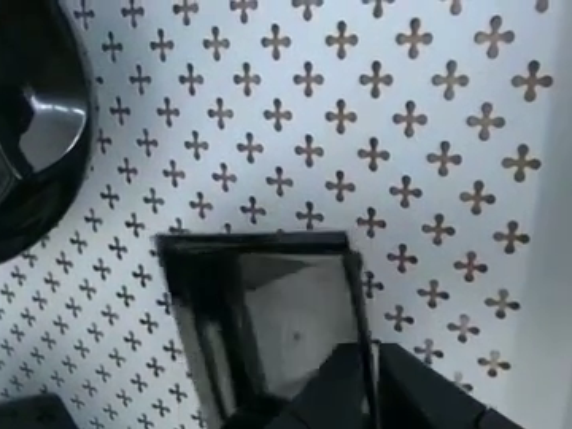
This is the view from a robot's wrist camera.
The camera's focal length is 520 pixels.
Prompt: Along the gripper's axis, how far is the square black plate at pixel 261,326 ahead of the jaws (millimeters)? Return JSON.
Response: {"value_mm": 33}

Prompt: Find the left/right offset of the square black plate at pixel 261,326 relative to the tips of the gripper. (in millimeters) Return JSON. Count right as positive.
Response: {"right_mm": -30}

